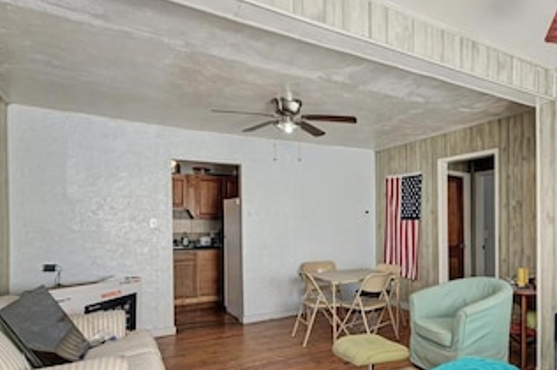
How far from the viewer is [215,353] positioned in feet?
13.4

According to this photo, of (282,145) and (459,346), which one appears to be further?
(282,145)

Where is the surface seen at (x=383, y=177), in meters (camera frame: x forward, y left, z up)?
(5.77, -1.62, 0.11)

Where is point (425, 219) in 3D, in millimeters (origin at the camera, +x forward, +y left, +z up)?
(4902, -1961, -453)

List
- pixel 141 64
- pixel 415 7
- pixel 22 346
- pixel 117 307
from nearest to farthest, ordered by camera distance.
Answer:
pixel 415 7, pixel 22 346, pixel 141 64, pixel 117 307

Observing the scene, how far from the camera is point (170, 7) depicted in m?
2.38

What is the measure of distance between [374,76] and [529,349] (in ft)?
9.30

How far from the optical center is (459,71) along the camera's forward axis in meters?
2.35

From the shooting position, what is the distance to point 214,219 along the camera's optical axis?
7.14m

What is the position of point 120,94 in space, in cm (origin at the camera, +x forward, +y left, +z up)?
(400, 122, 74)

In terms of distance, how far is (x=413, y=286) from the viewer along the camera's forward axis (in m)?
5.04

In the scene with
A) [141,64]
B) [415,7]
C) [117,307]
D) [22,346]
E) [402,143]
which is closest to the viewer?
[415,7]

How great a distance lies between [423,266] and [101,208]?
371 centimetres

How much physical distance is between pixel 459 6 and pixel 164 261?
4.08 meters

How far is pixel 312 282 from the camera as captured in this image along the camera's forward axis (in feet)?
14.4

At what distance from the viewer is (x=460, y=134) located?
4.42 m

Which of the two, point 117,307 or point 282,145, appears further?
point 282,145

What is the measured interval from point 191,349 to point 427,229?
119 inches

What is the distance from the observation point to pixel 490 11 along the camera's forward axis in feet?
6.74

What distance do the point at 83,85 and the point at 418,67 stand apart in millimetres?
2744

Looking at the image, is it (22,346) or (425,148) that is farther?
(425,148)

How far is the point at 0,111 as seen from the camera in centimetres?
437

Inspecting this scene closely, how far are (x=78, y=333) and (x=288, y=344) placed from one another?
193cm
